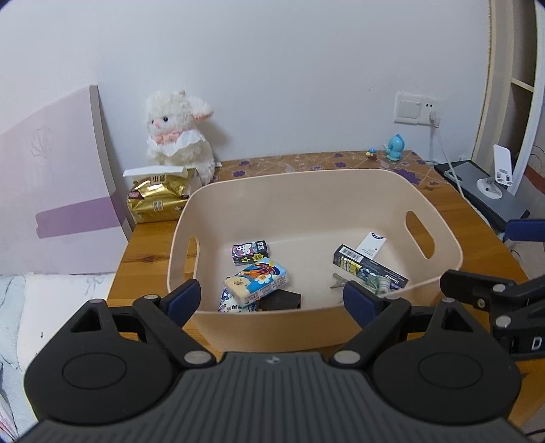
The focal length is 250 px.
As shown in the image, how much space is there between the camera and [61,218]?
0.56m

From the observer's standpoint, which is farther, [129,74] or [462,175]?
[462,175]

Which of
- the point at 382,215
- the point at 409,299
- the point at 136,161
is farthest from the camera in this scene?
the point at 136,161

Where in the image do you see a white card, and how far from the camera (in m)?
(372, 242), 0.367 m

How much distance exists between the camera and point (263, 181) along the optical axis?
0.34 metres

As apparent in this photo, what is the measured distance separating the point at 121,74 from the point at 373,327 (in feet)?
2.26

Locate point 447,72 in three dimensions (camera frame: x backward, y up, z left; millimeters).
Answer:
(-520, 450, -523)

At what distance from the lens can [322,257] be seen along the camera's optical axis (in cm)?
37.1

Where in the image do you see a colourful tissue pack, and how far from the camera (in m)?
(257,281), 0.278 m

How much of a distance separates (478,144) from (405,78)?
1.390 feet

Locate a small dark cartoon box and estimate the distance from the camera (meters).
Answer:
(250, 252), 0.357 meters

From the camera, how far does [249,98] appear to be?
1.838 feet

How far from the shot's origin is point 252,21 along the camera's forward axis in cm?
43.8

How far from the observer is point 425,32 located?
448mm

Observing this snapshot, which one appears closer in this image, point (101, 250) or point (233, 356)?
point (233, 356)

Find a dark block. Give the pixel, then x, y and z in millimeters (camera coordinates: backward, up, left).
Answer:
(279,301), at (-282, -89, -8)

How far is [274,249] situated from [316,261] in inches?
2.61

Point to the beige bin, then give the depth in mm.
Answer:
[316, 201], 365 mm

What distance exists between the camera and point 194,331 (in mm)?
291

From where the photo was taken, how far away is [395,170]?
57.7 centimetres

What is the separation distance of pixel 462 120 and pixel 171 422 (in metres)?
0.96

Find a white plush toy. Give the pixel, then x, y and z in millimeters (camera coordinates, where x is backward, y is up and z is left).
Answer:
(179, 130), at (-484, 194, 196)

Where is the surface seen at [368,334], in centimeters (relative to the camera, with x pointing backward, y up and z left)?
(-7.1, -3.5, -3.0)
